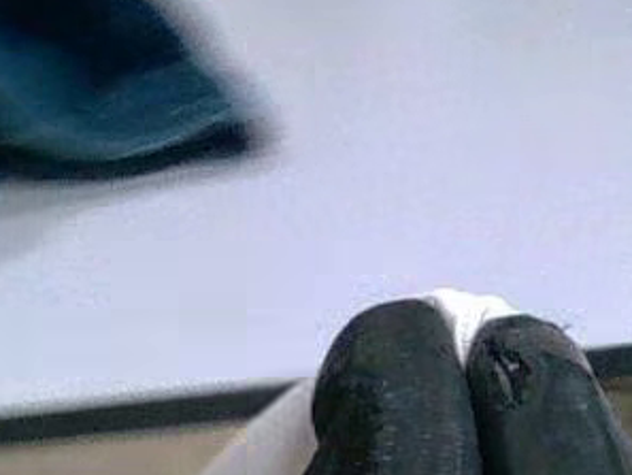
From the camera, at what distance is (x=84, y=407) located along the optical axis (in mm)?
267

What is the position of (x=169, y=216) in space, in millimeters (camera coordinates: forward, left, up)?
(365, 60, 8)

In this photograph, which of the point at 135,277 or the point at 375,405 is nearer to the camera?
the point at 375,405

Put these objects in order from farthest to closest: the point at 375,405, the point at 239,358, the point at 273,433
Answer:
the point at 239,358
the point at 273,433
the point at 375,405

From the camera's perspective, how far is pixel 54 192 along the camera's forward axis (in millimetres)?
382

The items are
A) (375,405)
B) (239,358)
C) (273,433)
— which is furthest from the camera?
(239,358)

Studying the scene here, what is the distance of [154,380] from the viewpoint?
0.274 m

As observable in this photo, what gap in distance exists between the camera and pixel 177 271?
1.079ft

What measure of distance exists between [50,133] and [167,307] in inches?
4.38

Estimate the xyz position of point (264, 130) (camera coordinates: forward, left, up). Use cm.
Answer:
(44.3, 2.5, 5.3)

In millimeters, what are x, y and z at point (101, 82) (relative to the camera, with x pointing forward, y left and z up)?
(416, 99, 72)

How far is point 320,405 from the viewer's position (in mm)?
77

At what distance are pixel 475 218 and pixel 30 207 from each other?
187 millimetres

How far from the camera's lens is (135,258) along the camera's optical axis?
33.6 cm

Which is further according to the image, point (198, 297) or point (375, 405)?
point (198, 297)

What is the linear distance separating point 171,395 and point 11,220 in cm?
13.3

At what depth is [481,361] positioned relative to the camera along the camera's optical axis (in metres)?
0.081

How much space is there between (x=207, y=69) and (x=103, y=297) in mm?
147

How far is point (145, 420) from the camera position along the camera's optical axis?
271 mm

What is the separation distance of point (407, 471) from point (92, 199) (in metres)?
0.333

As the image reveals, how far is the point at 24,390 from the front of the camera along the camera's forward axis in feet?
0.891

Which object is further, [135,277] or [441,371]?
[135,277]

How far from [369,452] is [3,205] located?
33.6cm
